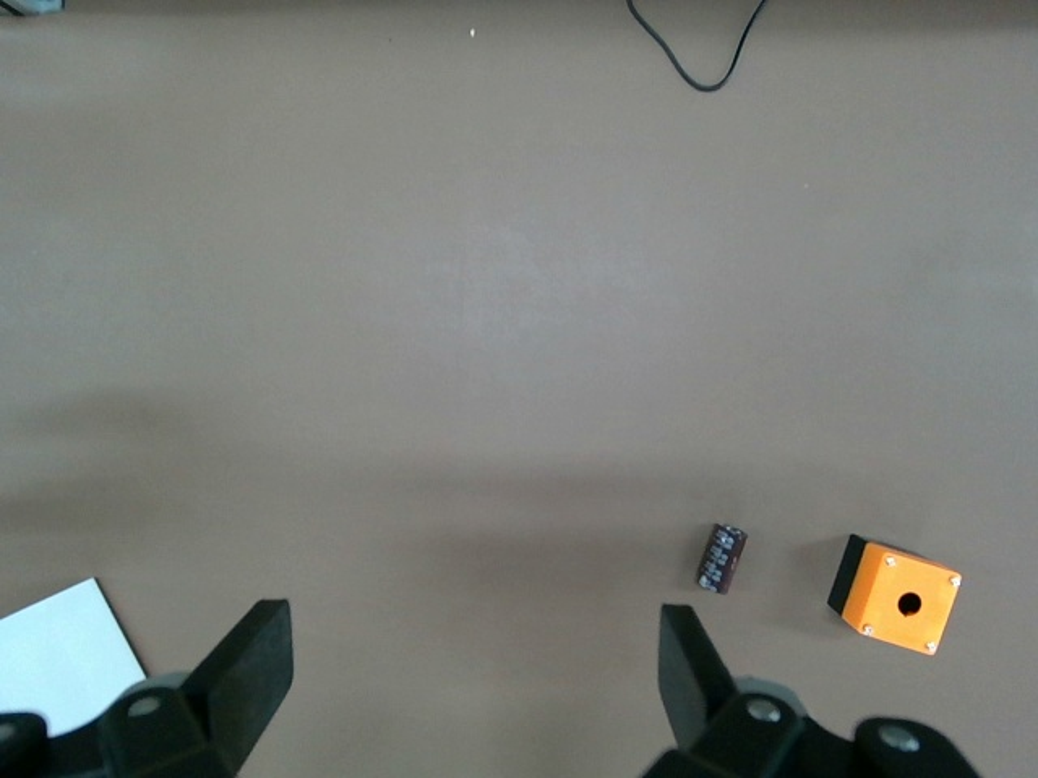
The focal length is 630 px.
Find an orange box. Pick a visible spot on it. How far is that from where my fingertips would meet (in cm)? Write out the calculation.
Where the fingertips would meet: at (481, 619), depth: about 16.4 cm
Orange box: at (896, 595), depth: about 56.0 cm
Ahead = object depth - fingertip depth = 56.0 - 16.4 = 39.6 cm
Right of the fingertips: about 34.6 cm
Down from the fingertips: about 12.4 cm
Total distance = sqrt(ahead^2 + right^2 + down^2) = sqrt(39.6^2 + 34.6^2 + 12.4^2) = 54.0 cm
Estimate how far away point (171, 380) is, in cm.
62.9
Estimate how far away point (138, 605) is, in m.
0.644
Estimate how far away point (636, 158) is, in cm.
60.2
